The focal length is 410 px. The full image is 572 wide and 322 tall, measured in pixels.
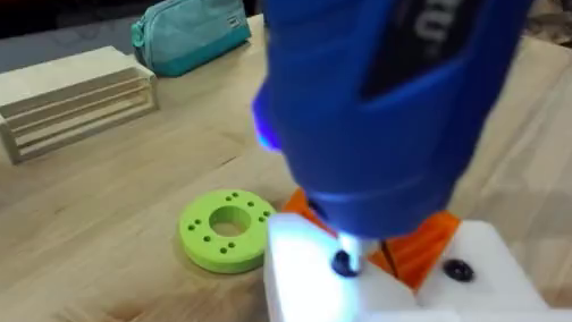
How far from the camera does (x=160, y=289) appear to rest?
1.062ft

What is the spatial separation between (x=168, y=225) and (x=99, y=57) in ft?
0.924

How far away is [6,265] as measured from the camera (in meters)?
0.326

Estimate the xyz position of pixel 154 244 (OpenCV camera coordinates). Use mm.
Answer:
(-116, 74, 359)

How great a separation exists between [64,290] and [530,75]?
75.4 cm

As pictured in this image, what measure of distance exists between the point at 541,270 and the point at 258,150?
301 millimetres

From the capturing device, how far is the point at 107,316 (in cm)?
30.1

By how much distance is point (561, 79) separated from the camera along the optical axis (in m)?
0.719

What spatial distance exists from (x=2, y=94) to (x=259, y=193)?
11.96 inches

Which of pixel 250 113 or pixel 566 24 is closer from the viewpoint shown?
pixel 250 113

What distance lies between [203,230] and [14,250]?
6.42 inches

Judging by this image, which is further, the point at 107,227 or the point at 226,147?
the point at 226,147

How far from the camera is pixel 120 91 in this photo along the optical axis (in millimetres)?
508

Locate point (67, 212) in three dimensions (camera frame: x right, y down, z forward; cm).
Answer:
(-20.7, 4.9, 37.8)

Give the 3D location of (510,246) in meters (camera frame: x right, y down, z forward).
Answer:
(0.210, 0.081, 0.402)

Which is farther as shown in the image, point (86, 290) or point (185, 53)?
point (185, 53)

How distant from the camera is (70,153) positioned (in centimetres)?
44.8

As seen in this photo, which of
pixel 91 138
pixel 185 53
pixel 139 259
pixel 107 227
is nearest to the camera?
pixel 139 259

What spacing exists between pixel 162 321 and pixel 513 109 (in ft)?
1.843

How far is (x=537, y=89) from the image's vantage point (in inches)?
26.92

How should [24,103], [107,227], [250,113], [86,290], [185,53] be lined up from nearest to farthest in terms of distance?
[86,290] < [107,227] < [24,103] < [250,113] < [185,53]

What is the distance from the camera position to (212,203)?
379mm

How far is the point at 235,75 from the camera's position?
634 mm
